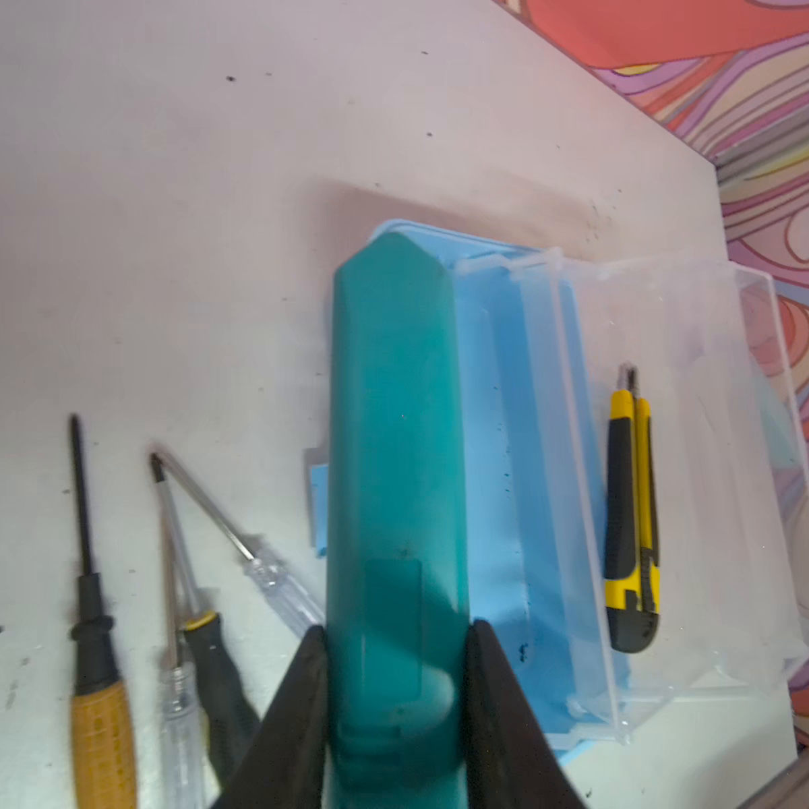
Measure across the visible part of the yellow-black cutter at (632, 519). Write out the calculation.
Physical size: about 16.2 cm
Edges: (632, 365), (632, 652)
Size in pixels = 652 - 365 = 287 px
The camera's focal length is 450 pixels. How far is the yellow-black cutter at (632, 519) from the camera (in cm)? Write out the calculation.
Depth = focal length * physical size / size in pixels = 450 * 16.2 / 287 = 25.4 cm
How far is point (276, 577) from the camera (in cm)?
23.7
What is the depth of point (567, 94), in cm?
46.6
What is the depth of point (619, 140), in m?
0.51
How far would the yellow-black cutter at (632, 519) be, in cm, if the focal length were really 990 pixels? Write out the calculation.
Depth = focal length * physical size / size in pixels = 990 * 16.2 / 287 = 55.9 cm
